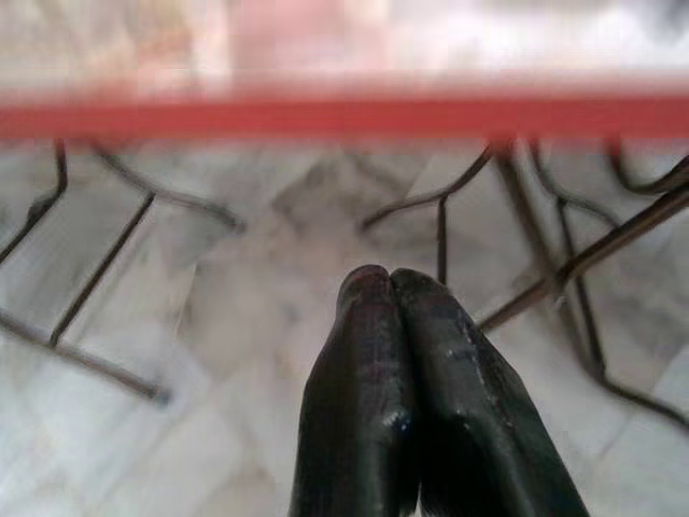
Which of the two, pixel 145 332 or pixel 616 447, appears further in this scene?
pixel 145 332

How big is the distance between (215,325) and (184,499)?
332 millimetres

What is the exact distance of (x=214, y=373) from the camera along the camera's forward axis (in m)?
0.876

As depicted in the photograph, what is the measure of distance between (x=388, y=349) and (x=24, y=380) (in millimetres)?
1103

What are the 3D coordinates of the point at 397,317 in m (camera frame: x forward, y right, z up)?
(0.072, 0.009, -0.010)

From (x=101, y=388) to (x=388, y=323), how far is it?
98.4 centimetres

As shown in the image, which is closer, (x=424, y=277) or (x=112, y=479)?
(x=424, y=277)

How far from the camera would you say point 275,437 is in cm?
79.6

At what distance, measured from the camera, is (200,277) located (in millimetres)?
1049

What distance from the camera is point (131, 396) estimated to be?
0.862 meters

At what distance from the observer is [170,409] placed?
840mm

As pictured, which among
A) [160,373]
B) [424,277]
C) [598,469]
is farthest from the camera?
[160,373]

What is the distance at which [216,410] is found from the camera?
83.2cm

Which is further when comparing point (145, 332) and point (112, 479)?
point (145, 332)

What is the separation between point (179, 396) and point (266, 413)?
18.0 centimetres

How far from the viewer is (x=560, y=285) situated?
53.4 centimetres

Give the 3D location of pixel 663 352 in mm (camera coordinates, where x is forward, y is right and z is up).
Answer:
(825, 605, -181)

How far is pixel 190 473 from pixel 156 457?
0.239 feet

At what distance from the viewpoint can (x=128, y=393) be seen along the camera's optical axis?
867 millimetres

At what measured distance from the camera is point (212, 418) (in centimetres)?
82.4

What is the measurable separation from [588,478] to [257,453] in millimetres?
558

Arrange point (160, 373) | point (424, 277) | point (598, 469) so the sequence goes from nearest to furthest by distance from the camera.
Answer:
point (424, 277) → point (598, 469) → point (160, 373)

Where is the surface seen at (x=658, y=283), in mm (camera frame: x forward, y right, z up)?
(907, 655, -56)
